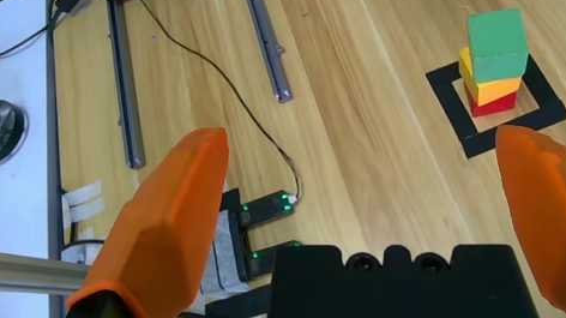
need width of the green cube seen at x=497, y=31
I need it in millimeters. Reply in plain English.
The green cube seen at x=497, y=31 is roughly 41 millimeters across.
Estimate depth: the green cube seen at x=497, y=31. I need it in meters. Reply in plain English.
The camera sees the green cube seen at x=497, y=31 at a depth of 0.358 meters.
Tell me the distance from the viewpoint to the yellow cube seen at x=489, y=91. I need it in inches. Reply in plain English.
The yellow cube seen at x=489, y=91 appears at a camera distance of 15.6 inches.
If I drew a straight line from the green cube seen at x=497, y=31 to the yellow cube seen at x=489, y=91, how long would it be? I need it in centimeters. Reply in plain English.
The straight-line distance between the green cube seen at x=497, y=31 and the yellow cube seen at x=489, y=91 is 5.9 centimeters.
